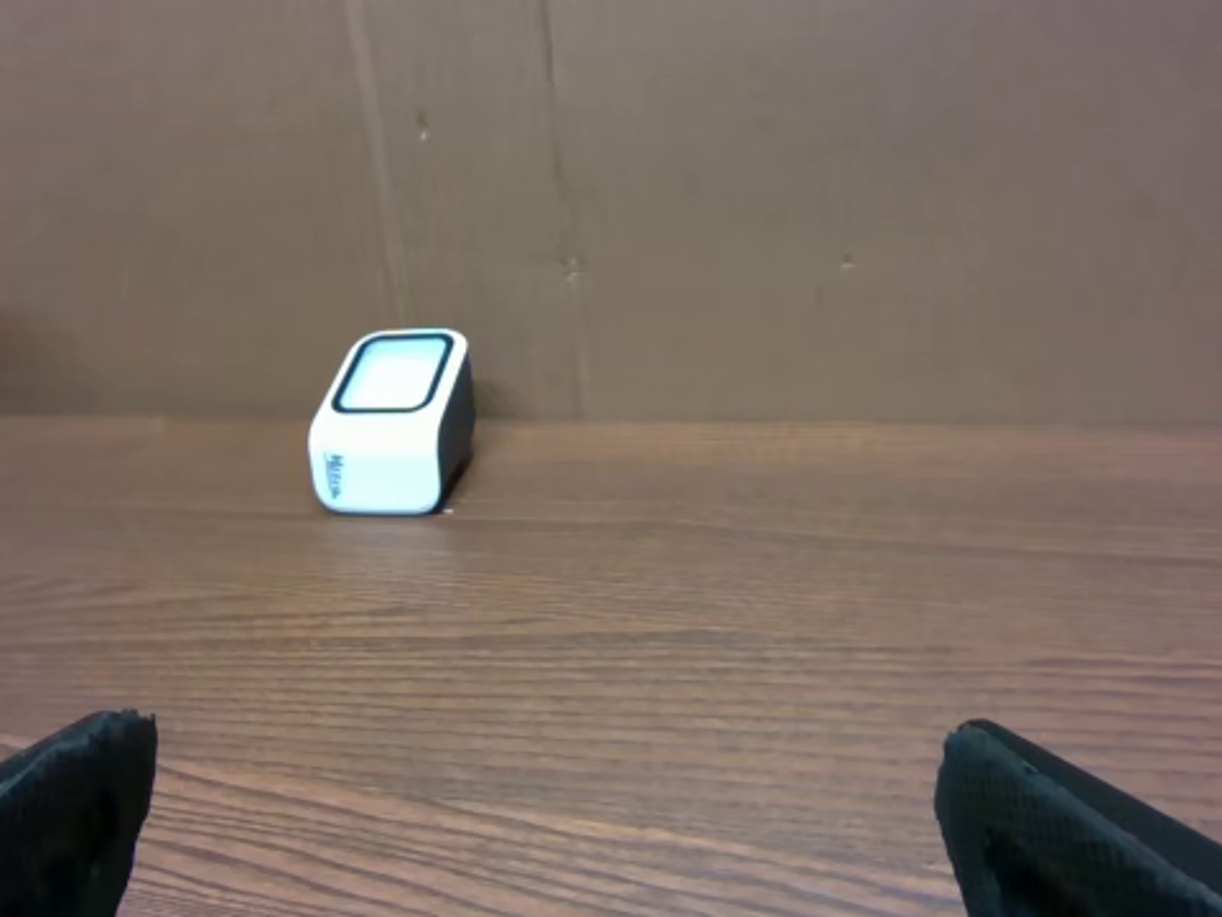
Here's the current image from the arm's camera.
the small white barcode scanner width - 10.9 centimeters
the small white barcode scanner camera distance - 52.2 centimeters
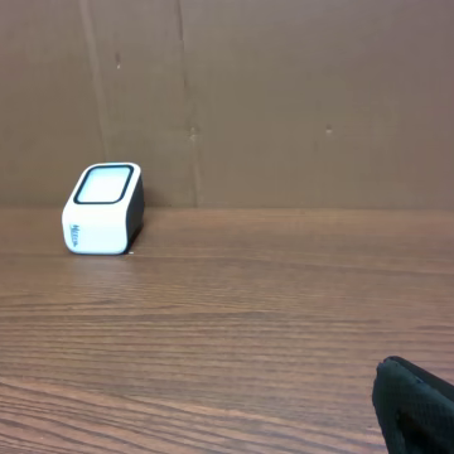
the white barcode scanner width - 10.9 centimeters
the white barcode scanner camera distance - 52.5 centimeters
